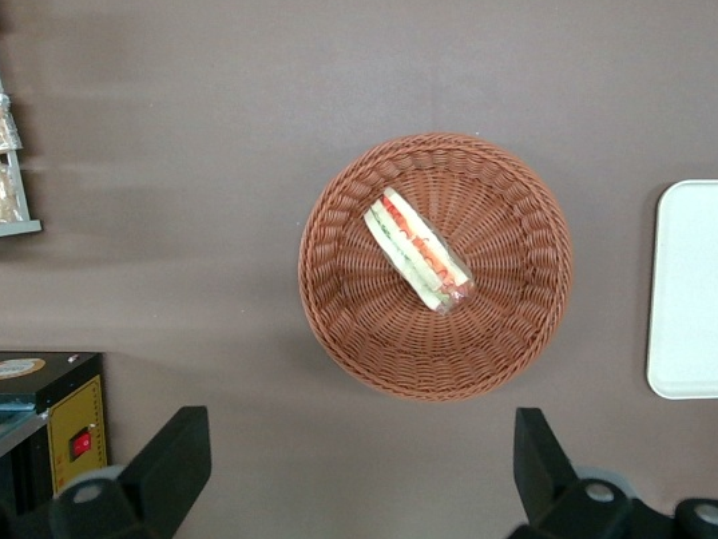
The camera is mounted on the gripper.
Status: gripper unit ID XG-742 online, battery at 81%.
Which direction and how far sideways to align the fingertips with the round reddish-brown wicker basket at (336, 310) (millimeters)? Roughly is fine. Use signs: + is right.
-63
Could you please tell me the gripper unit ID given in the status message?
It's XG-742.
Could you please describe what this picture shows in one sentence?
A wrapped sandwich sits in a round woven basket on a grey surface, with a white tray to the right, a black and yellow device at the lower left, part of a rack with wrapped items at the upper left, and two black gripper fingers at the bottom.
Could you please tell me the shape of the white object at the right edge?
It looks like a rectangle with rounded corners.
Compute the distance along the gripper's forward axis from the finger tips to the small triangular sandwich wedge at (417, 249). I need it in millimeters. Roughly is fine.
381
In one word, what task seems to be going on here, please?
Sorting
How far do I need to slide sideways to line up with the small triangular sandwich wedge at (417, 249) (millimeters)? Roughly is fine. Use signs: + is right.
+28
